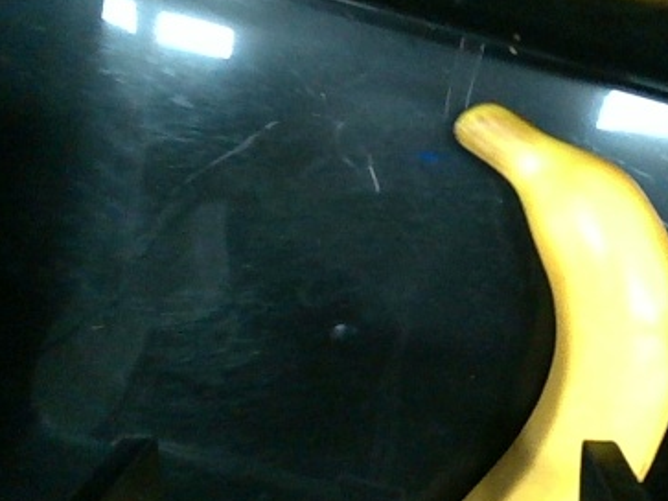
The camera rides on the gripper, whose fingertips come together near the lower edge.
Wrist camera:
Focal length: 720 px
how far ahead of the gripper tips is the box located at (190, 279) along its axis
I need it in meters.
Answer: Looks like 0.086 meters.
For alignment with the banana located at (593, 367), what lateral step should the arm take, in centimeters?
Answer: 6.1 centimeters right to line up with the banana located at (593, 367).
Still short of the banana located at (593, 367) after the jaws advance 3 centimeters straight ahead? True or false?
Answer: True
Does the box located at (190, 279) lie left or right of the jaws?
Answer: Left, as far as I can tell.
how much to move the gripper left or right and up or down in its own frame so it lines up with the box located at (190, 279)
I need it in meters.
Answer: The in-plane displacement from the gripper axis to the box located at (190, 279) amounts to 0.067 meters left and 0.031 meters up.
